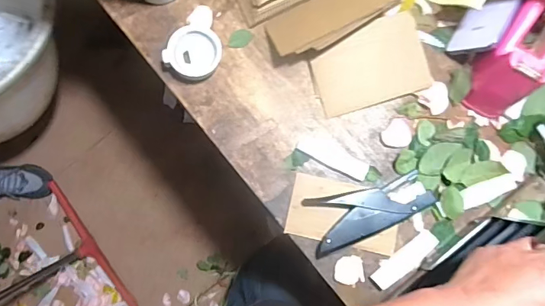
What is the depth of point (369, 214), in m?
0.529
